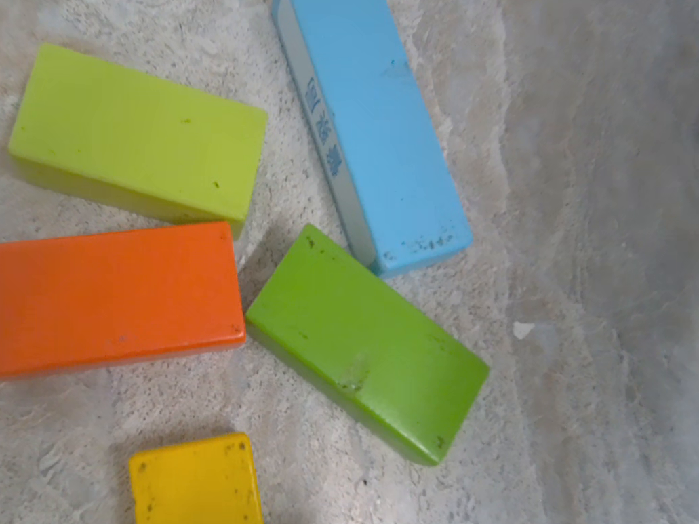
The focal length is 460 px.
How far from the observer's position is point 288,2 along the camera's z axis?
132 mm

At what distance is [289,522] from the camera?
0.345 feet

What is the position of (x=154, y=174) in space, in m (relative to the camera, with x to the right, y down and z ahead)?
(-0.047, -0.019, 0.104)

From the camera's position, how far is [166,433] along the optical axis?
3.92 inches

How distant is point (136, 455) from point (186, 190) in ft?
0.192

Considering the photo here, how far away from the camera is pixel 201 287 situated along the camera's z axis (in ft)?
0.329

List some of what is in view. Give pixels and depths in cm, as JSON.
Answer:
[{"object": "flat rectangular yellow block", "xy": [205, 517], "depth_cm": 8.8}, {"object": "orange block", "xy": [107, 300], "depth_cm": 9.2}]

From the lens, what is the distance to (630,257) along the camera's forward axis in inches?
6.55

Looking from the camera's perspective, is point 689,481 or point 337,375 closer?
point 337,375

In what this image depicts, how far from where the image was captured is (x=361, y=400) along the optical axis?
0.350 ft

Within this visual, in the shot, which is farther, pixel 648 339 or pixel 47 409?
pixel 648 339

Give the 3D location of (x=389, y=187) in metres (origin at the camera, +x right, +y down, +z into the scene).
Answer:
(0.008, -0.017, 0.125)

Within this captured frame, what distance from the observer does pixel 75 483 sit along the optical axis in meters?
0.089

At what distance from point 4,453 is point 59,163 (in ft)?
0.211

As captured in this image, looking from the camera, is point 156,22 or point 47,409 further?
point 156,22

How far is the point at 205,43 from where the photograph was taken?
132 mm

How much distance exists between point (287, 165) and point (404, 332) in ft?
0.177
